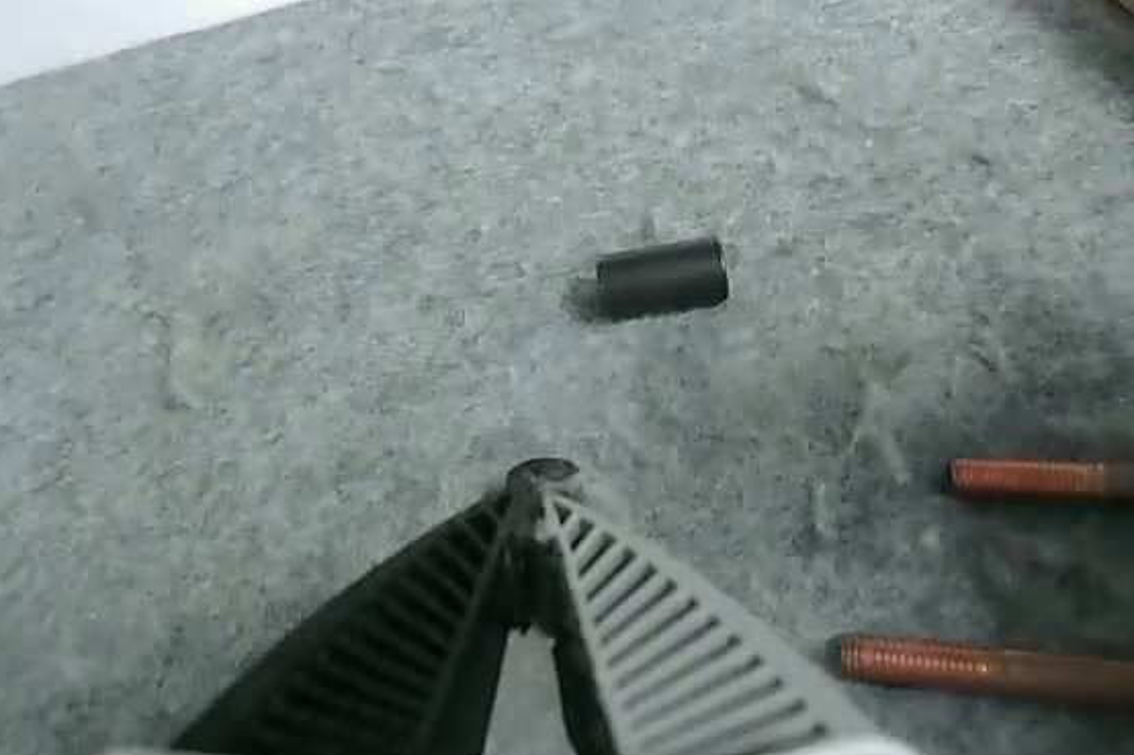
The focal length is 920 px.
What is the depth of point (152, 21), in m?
0.402
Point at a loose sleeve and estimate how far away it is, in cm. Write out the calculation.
Pixel: (662, 275)
Endpoints: (595, 290), (725, 270)
Size in the image = √((725 - 595)² + (290 - 270)²) = 132 px
True size ≈ 3.5 cm
Distance = focal length · true size / size in the image = 920 · 3.5 / 132 = 24.4 cm
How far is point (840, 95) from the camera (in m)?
0.300
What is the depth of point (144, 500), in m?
0.246
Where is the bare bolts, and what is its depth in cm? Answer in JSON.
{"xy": [1092, 477], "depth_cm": 19.4}
